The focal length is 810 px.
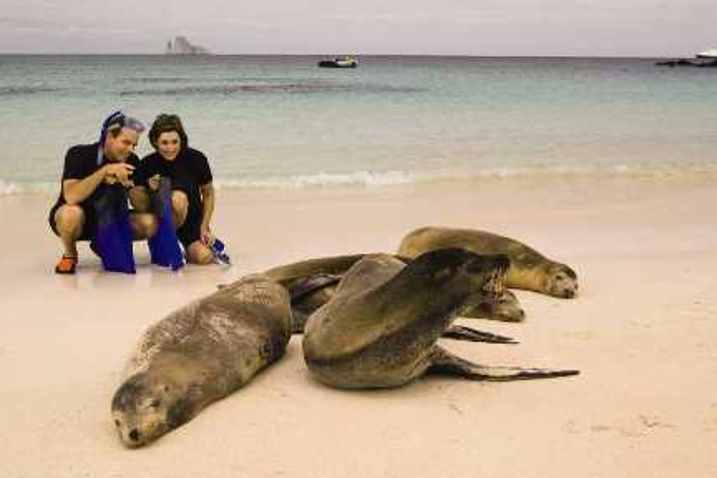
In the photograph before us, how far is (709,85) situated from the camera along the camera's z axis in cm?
4493

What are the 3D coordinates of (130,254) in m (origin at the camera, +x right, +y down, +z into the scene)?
(-1.76, 0.12, 6.19)

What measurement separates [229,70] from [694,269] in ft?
197

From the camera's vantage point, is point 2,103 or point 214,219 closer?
point 214,219

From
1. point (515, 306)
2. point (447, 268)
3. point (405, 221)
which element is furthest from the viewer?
point (405, 221)

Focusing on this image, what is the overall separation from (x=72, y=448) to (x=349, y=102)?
2608cm

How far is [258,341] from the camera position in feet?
12.4

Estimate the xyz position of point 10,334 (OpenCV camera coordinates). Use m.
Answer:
(-1.93, 0.53, 4.44)

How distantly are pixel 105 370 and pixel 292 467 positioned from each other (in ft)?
4.52

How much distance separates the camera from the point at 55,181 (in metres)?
11.1

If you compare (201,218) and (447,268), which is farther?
(201,218)

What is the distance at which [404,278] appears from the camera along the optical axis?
3460 millimetres

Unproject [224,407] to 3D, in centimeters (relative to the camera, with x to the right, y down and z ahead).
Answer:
(-56, 71, 341)

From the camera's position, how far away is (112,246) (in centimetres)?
615

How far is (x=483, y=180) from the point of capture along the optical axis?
38.2 ft

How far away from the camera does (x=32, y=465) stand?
9.47 ft

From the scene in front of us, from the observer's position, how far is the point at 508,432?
313cm

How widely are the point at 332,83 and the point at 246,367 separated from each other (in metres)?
39.9

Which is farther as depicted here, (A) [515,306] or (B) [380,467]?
(A) [515,306]

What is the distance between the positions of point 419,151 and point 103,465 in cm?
1233

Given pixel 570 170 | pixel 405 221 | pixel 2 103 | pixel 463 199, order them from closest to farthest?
1. pixel 405 221
2. pixel 463 199
3. pixel 570 170
4. pixel 2 103

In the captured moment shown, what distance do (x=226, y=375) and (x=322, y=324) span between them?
491 millimetres

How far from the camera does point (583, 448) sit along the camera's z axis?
3.01m
